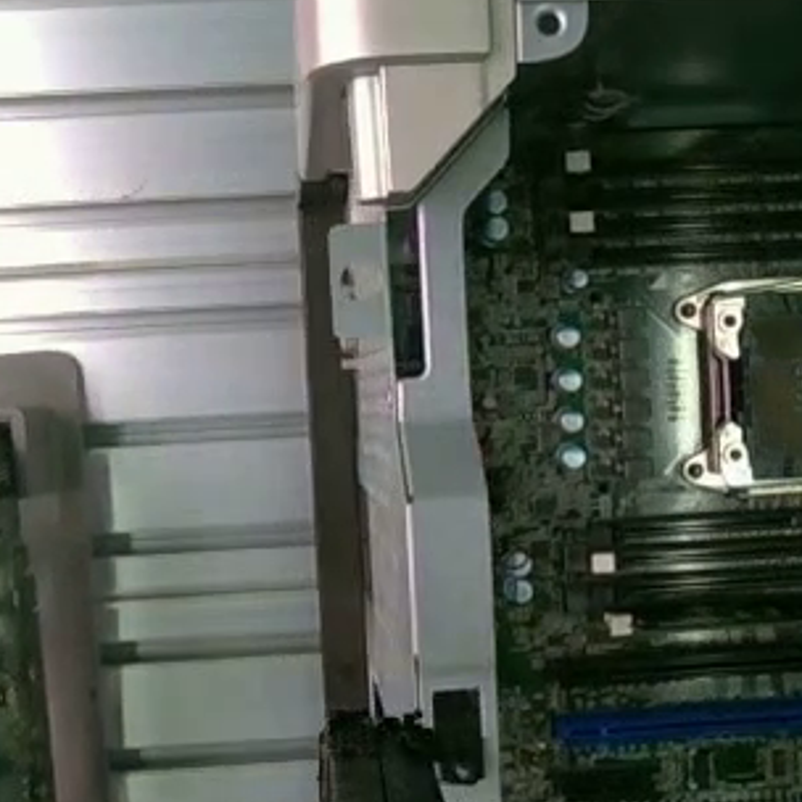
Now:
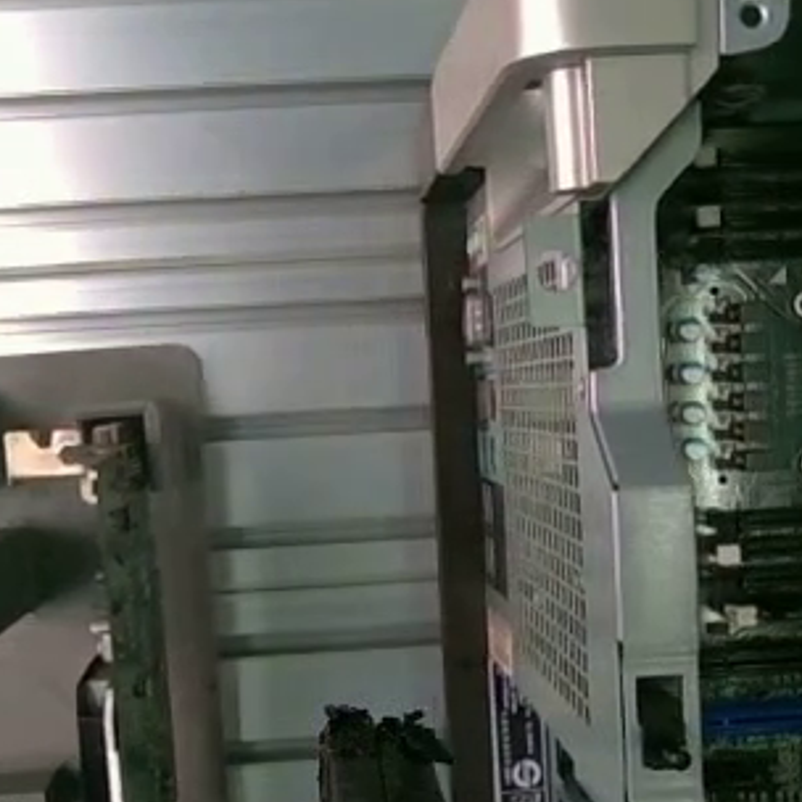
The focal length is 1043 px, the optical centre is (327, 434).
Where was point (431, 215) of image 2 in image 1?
[309, 220]
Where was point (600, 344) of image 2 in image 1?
[409, 354]
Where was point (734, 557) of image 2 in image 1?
[609, 566]
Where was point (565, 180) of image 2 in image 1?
[367, 190]
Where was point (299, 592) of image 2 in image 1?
[182, 599]
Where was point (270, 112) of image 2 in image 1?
[152, 117]
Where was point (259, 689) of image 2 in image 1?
[143, 697]
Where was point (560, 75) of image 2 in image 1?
[361, 83]
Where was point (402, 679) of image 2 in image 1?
[294, 686]
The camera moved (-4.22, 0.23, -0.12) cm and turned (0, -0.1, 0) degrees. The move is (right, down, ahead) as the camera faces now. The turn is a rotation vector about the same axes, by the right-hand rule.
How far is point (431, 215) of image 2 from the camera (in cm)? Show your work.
Same point in image 1: (309, 220)
Lens distortion: small
Without the rotation = (309, 220) rotated by (0, 0.1, 0) degrees = (311, 220)
Disparity in x = 311 - 431 = -120 px
Pixels from centre = 311 - 327 = -16 px
Depth = (focal length * move right - pixels from centre * move ahead) / disparity = (1043 * (-4.22) - (-16) * (-0.12)) / (-120) = (-4401.46 - 1.92) / (-120) = -4403.38 / (-120) = 36.7 cm
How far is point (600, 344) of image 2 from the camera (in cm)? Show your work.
Same point in image 1: (409, 354)
Lens distortion: small
Without the rotation = (409, 354) rotated by (0, 0.1, 0) degrees = (411, 354)
Disparity in x = 411 - 600 = -189 px
Pixels from centre = 411 - 327 = 84 px
Depth = (focal length * move right - pixels from centre * move ahead) / disparity = (1043 * (-4.22) - 84 * (-0.12)) / (-189) = (-4401.46 - (-10.08)) / (-189) = -4391.38 / (-189) = 23.2 cm
